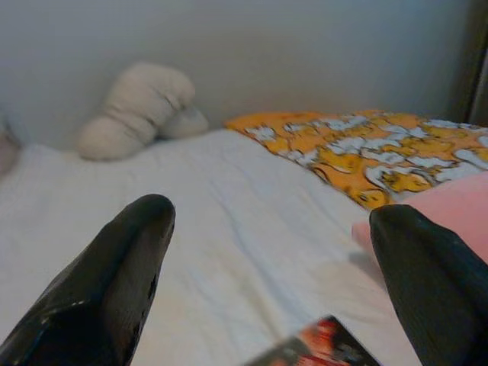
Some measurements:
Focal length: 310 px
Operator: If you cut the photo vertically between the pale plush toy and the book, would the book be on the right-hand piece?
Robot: Yes
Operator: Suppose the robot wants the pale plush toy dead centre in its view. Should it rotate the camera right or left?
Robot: Left
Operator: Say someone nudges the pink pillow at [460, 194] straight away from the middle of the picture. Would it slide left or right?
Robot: Right
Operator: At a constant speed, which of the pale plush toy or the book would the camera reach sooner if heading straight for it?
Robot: The book
